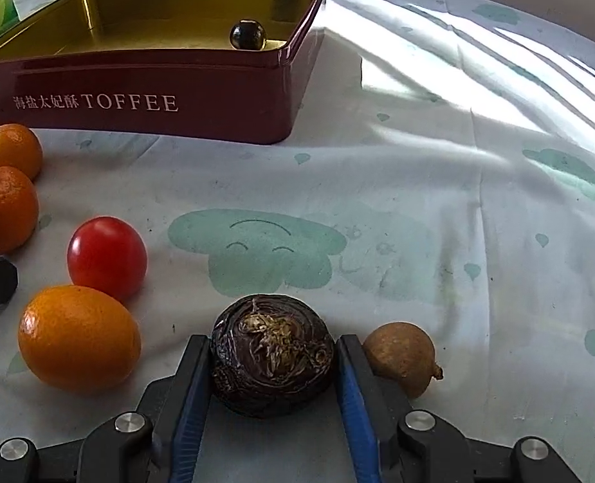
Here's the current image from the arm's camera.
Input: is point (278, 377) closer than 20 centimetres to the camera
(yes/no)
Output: yes
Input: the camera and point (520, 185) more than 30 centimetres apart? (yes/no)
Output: no
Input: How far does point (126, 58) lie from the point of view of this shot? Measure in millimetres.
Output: Depth: 168 millimetres.
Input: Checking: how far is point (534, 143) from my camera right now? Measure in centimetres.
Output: Maybe 21.7 centimetres.
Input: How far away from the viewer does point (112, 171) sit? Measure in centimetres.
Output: Its depth is about 18.4 centimetres.
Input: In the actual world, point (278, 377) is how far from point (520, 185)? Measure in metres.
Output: ~0.167 metres
